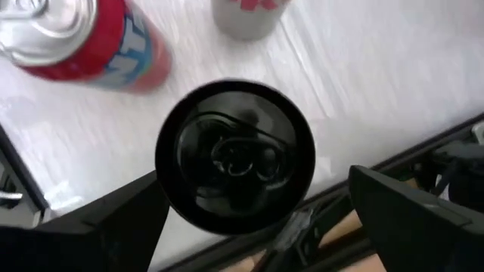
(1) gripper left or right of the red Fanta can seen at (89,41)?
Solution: right
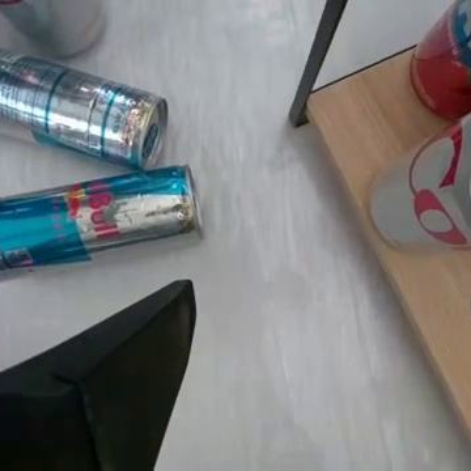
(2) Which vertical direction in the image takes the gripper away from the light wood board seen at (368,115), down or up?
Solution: down
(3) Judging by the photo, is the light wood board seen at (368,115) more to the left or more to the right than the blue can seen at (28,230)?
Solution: right
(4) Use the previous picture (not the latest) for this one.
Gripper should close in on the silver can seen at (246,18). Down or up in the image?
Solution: up
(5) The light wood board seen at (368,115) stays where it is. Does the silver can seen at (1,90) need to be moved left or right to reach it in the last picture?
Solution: right
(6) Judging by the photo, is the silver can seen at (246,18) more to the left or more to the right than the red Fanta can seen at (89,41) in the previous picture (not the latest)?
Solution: right
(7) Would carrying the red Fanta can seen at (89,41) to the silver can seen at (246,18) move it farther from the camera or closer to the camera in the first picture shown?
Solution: farther
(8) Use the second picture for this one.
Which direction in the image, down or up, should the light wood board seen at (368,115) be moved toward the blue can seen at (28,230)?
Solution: down
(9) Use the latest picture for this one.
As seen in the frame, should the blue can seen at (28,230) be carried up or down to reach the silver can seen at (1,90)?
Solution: up
